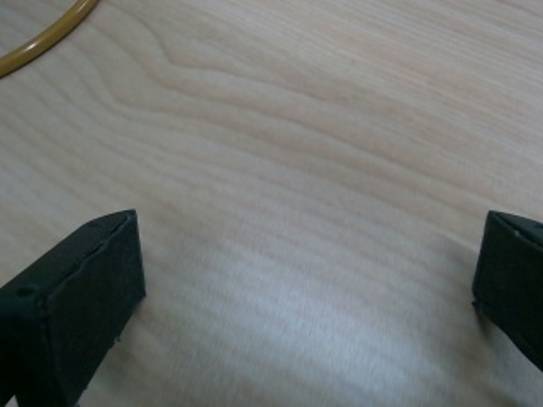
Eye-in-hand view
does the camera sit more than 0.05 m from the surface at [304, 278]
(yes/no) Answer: Yes
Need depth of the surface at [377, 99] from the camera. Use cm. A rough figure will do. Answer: 13
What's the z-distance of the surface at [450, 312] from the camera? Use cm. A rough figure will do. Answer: 9
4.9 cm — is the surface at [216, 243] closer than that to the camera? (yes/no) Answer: No
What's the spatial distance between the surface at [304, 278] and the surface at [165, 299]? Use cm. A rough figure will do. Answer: 4
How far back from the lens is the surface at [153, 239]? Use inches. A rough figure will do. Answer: 4
